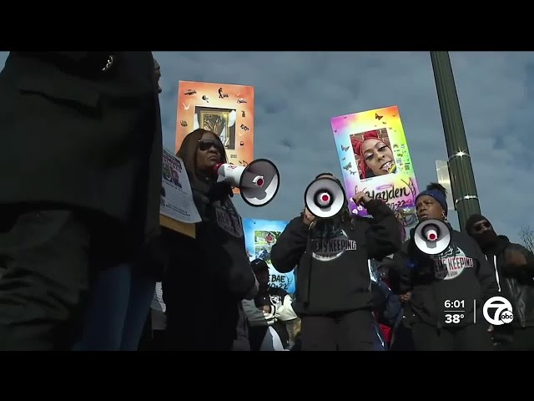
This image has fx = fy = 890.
How distant is the woman wearing sunglasses seen at column 206, row 257 from the person in dark jacket seen at column 118, row 302?
A: 1.4 ft B: 0.7 ft C: 3.0 ft
C: 3.0 ft
Is the woman wearing sunglasses seen at column 206, row 257 farther from the camera than the person in dark jacket seen at column 118, row 302, or is it the other way around?
A: the woman wearing sunglasses B: the person in dark jacket
A: the woman wearing sunglasses
please estimate depth for the woman holding megaphone seen at column 335, row 266
A: 9.3 ft B: 5.5 ft C: 3.3 ft D: 15.7 ft
D: 15.7 ft
